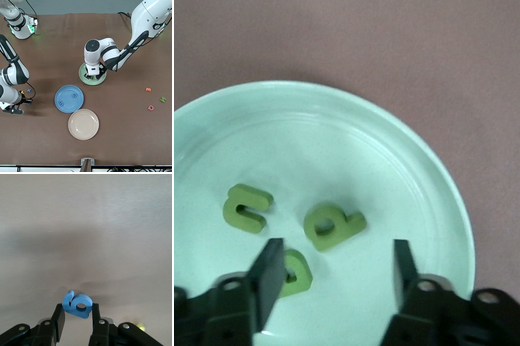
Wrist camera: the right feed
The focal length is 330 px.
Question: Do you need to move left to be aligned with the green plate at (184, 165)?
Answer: yes

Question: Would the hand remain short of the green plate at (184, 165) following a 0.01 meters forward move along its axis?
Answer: yes

